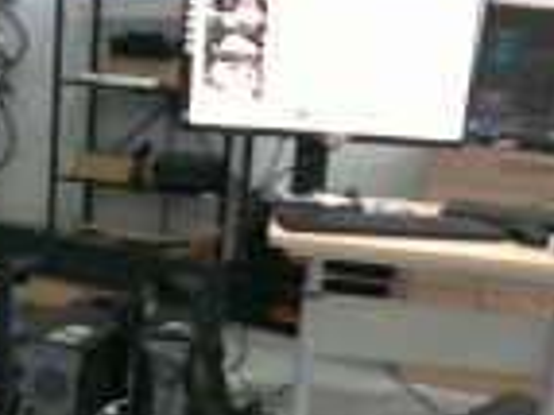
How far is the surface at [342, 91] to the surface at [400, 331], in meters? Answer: Roughly 0.57 meters.
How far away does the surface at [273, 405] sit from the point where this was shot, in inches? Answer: 89 inches, roughly.
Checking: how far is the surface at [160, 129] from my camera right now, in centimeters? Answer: Its depth is about 351 centimeters.
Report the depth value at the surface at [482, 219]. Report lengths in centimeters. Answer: 180 centimeters from the camera.
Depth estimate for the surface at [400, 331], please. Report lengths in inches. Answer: 78 inches from the camera.
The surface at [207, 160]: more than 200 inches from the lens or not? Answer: no
